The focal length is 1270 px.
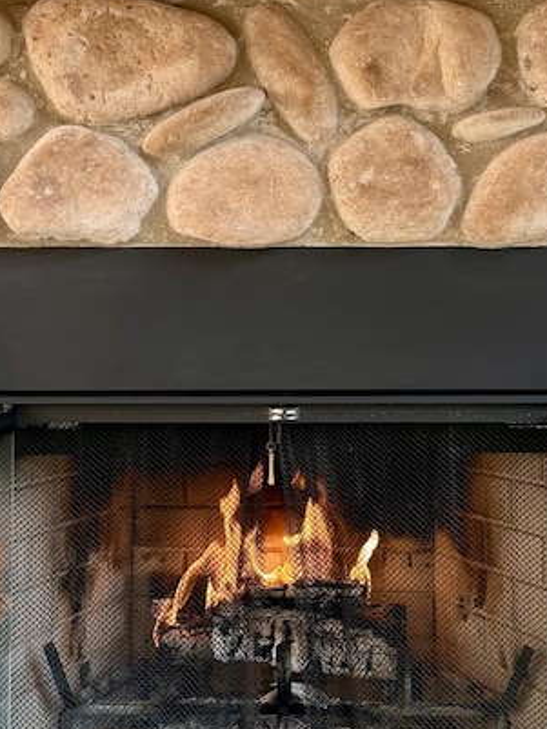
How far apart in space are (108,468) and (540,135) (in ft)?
2.69

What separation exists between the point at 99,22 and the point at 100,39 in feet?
0.08

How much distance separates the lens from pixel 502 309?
6.07 ft

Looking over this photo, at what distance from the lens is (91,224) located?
1816 millimetres

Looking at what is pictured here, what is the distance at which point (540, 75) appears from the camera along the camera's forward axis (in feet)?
5.88

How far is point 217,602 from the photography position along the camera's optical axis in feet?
6.59

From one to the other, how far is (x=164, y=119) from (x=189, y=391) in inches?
15.6

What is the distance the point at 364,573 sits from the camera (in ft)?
6.59

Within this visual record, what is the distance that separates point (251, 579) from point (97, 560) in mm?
245

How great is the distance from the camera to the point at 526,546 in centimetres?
196

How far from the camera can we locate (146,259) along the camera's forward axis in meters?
1.84

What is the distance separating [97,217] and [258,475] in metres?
0.47

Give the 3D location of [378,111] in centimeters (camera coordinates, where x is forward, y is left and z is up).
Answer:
(182, -15, 37)

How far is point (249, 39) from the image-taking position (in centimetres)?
180

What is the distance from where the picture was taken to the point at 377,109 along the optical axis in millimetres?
1820

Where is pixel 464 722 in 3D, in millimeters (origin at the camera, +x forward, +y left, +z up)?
(2020, -300, -563)

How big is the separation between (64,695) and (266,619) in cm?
35

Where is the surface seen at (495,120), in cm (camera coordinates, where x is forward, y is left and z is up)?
(179, -32, 35)
